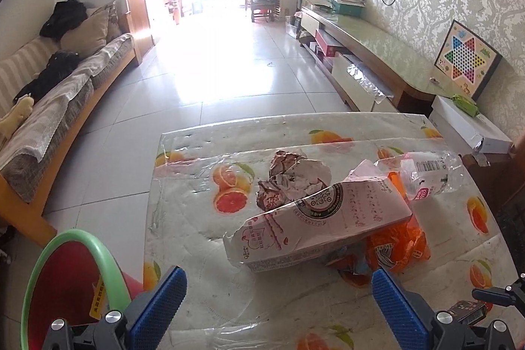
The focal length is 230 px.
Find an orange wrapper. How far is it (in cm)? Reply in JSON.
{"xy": [399, 249], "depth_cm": 19.1}
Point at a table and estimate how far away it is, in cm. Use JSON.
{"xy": [211, 305], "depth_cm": 20.8}
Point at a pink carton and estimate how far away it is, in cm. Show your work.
Pixel: (317, 223)
Edge pixels: (304, 198), (326, 253)
Size in the image = √((326 - 304)² + (253 - 198)²) = 59 px
Physical size ≈ 4.9 cm
Depth = focal length × physical size / size in the image = 230 × 4.9 / 59 = 19.1 cm
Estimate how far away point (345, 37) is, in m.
0.93
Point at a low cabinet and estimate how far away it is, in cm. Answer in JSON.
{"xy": [373, 50], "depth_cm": 77.2}
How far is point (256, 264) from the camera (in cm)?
18.3
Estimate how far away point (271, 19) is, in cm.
234.6
